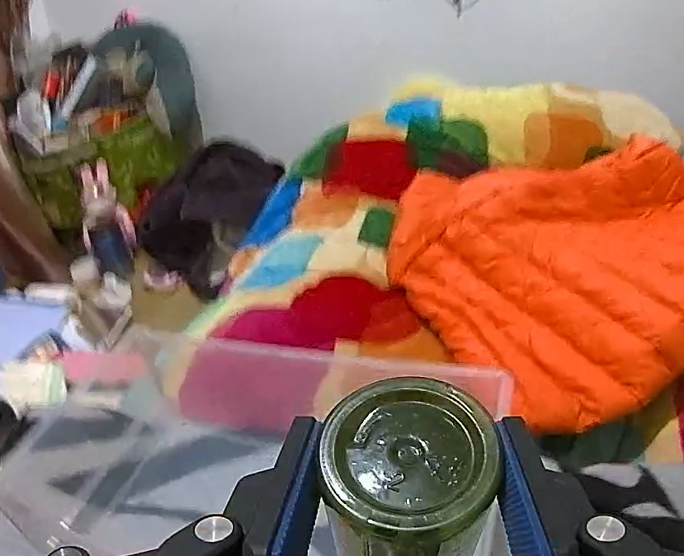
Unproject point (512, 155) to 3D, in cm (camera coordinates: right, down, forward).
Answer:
(28.1, -20.8, 80.2)

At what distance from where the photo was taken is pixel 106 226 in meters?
1.14

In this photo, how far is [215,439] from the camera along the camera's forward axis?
13.47 inches

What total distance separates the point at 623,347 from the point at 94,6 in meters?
2.21

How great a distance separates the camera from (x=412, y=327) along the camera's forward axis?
532 mm

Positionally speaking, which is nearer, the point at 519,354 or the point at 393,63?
the point at 519,354

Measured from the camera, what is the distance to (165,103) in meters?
1.71

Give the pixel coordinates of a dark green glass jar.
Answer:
(410, 469)

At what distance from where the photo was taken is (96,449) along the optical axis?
0.29 meters

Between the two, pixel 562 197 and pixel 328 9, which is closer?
pixel 562 197

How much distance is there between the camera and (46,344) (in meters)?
0.80

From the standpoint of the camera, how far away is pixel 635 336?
1.325ft

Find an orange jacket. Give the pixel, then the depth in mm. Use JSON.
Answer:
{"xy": [579, 288], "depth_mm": 461}

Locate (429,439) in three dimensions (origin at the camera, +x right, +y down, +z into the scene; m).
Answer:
(0.019, 0.035, 0.106)

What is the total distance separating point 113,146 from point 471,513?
177.0 cm

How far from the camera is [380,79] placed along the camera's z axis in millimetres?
1651

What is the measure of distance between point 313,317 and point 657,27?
148.2 cm

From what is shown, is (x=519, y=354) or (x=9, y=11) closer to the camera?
(x=519, y=354)

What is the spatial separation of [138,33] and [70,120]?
16.17 inches
